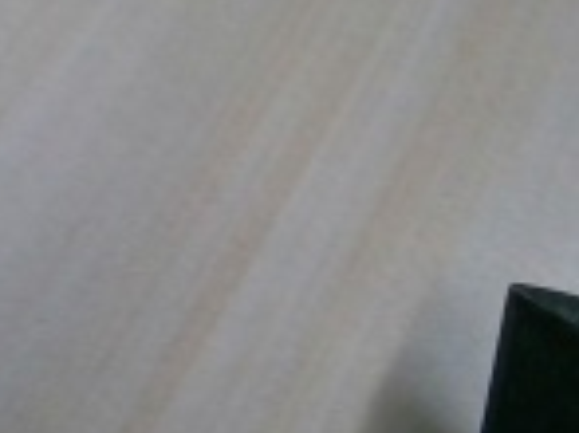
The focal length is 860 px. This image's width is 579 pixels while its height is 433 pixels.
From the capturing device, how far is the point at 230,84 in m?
0.132

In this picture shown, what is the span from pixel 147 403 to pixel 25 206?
0.033 metres

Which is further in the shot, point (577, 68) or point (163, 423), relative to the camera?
point (577, 68)

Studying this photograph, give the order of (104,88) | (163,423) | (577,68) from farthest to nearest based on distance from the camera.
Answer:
(577,68), (104,88), (163,423)

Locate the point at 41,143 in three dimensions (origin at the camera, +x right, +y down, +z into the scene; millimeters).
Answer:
(-35, -11, 120)

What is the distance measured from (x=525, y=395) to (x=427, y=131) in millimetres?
53

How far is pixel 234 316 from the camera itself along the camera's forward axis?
114 mm

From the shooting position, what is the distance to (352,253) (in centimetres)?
12.3

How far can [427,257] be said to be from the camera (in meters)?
0.125

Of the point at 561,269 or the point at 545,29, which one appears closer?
the point at 561,269

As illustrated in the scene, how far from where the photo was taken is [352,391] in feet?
0.371

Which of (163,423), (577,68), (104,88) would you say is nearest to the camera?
(163,423)

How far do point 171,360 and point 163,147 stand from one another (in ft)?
0.106

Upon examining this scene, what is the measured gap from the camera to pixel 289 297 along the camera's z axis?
0.118 metres

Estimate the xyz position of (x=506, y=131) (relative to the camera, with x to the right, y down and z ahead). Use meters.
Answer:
(0.031, -0.012, 0.139)

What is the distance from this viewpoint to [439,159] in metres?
0.134

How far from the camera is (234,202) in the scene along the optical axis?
0.402 feet

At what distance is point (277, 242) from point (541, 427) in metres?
0.043

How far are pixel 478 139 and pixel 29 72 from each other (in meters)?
0.067

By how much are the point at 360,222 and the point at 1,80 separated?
5.6 cm

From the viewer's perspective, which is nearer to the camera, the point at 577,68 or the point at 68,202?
the point at 68,202

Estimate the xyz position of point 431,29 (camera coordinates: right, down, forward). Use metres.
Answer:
(0.021, -0.029, 0.146)

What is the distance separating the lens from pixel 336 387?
0.113 meters
